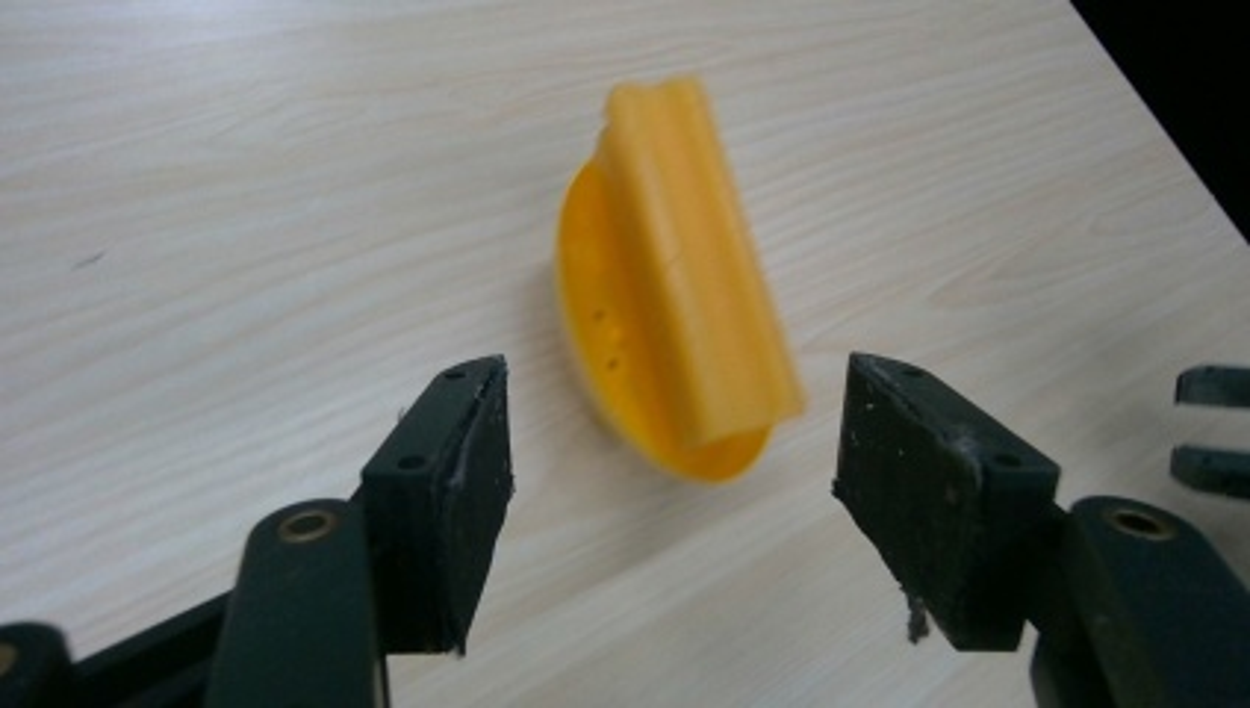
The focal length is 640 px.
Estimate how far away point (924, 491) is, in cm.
8.0
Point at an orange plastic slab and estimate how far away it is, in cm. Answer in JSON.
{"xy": [709, 405], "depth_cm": 18.4}
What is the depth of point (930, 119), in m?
0.39
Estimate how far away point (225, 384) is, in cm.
22.7
